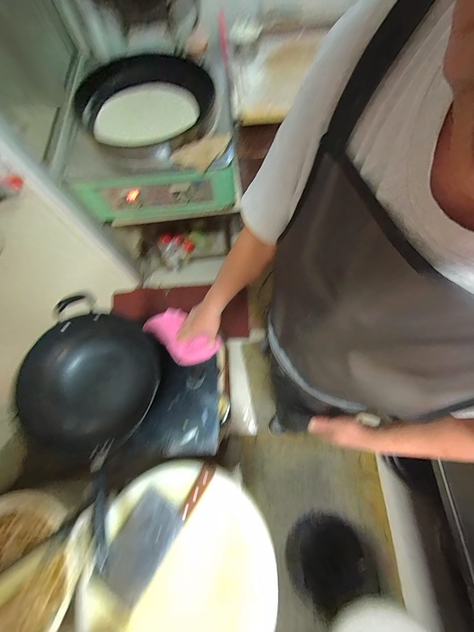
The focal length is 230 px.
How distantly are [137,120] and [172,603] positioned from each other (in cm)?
135.6

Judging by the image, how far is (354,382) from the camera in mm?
313

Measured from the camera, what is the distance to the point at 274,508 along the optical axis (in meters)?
1.201

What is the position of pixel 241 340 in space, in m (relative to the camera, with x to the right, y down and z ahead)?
(0.028, 0.153, 1.470)

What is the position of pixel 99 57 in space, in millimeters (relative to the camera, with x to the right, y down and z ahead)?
(-688, -1295, 1156)

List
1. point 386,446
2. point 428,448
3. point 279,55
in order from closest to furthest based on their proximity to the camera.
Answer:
1. point 428,448
2. point 386,446
3. point 279,55

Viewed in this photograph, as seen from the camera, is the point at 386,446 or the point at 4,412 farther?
the point at 4,412

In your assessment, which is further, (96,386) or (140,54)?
(140,54)

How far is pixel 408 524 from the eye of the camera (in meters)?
1.129

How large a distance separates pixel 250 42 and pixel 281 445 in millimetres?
1843

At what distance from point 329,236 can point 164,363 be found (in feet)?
1.956

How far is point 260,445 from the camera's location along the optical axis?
4.119 feet

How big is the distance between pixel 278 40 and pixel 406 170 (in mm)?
1292

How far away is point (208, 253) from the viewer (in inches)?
59.21

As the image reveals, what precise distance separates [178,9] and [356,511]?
2.253 metres

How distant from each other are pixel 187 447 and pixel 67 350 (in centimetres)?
40.7

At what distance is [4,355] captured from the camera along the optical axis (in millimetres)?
1985

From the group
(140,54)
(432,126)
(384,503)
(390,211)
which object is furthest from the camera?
(384,503)

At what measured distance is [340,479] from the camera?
1.279 metres

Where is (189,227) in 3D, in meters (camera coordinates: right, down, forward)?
(-0.287, -0.539, 1.410)

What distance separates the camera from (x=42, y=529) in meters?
0.467

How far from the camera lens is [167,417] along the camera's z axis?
653 mm

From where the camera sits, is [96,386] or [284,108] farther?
[284,108]
